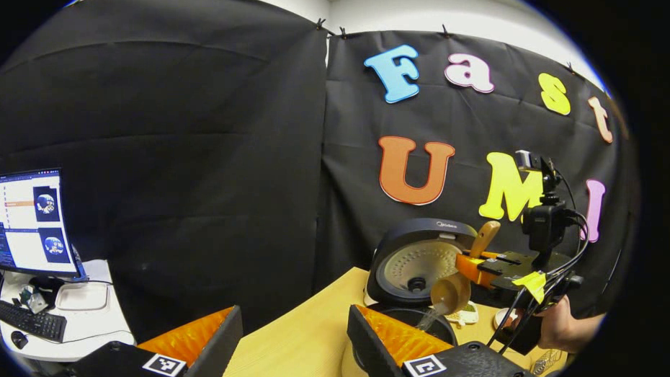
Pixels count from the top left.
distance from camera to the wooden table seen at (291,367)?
It's about 0.328 m away.
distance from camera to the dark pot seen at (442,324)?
It's about 0.370 m away.
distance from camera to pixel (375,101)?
It's about 0.959 m away.
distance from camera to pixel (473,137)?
It's about 0.786 m away.
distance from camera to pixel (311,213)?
It's about 1.007 m away.
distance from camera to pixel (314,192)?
It's about 1.005 m away.
